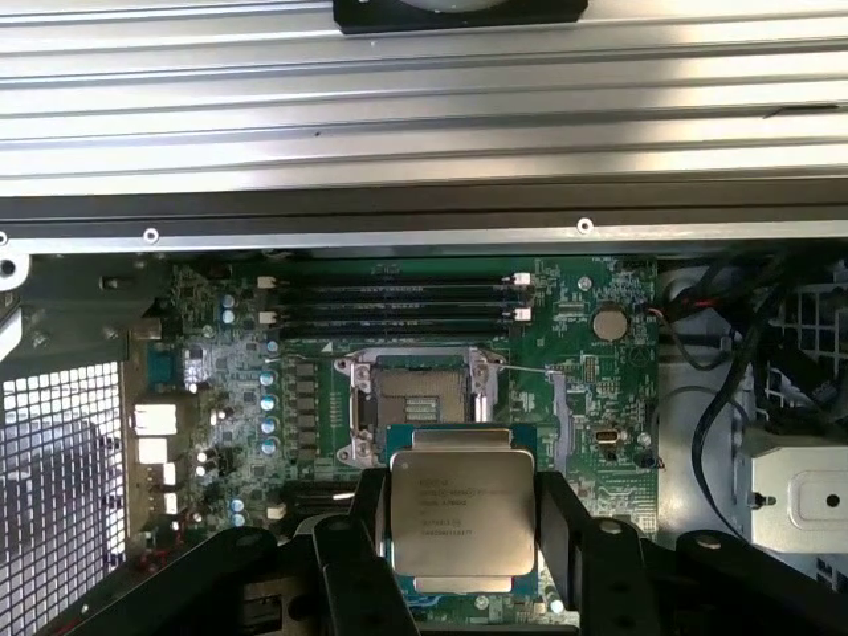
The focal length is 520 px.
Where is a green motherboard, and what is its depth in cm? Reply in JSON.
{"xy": [263, 330], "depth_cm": 32.0}
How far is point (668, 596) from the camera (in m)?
0.096
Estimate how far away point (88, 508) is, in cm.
25.6
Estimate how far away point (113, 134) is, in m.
0.345
